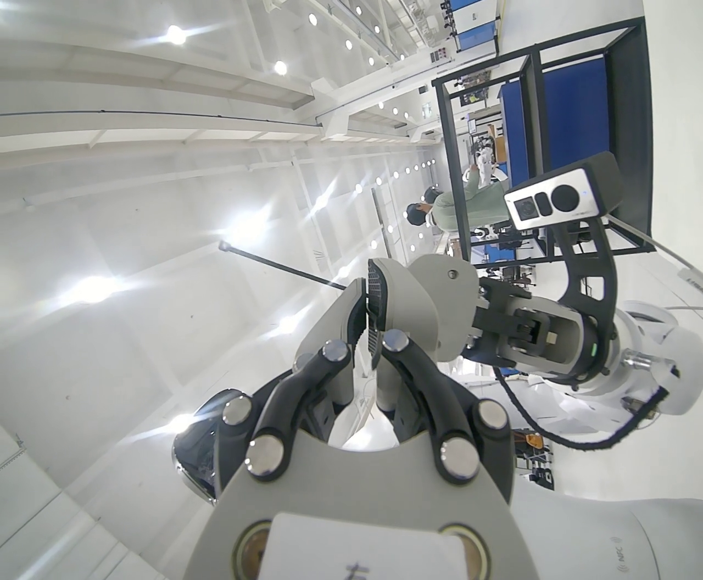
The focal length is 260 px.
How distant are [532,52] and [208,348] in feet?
14.53

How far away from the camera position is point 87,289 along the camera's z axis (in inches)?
112.00

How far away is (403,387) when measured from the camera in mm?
84

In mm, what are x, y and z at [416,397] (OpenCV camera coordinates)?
(16, 34, 75)

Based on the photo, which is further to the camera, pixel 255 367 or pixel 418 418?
pixel 255 367

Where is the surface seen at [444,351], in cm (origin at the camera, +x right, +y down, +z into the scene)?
(4.7, 4.1, 14.8)

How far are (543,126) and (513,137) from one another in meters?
0.45

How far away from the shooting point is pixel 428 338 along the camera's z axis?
0.325 ft

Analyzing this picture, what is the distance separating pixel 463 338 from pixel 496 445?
0.09 metres

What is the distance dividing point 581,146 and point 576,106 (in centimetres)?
18.7

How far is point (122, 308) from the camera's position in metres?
3.08

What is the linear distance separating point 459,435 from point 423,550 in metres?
0.03

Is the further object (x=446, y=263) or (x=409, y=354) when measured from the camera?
(x=446, y=263)

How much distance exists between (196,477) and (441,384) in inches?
21.03

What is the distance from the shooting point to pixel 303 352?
0.09 meters

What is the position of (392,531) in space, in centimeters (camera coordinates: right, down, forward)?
(0.6, 4.9, 4.8)

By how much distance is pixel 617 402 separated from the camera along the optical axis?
0.657ft

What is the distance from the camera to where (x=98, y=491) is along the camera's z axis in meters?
2.94

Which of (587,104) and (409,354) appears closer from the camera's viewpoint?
(409,354)

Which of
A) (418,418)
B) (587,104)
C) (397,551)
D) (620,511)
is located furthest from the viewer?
(587,104)

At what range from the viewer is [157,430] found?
3.34 m

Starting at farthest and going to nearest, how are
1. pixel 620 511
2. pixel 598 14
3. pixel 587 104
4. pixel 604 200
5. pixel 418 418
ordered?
pixel 598 14 > pixel 587 104 > pixel 620 511 > pixel 604 200 > pixel 418 418

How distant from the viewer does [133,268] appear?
3.15 m
